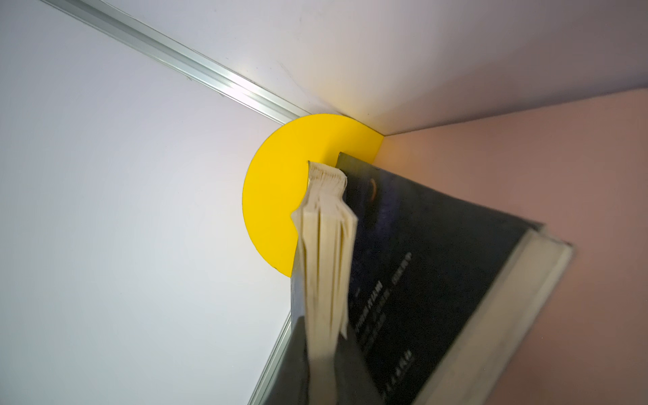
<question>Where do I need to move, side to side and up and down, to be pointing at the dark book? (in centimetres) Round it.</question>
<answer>Right by 5 cm; up by 3 cm.</answer>
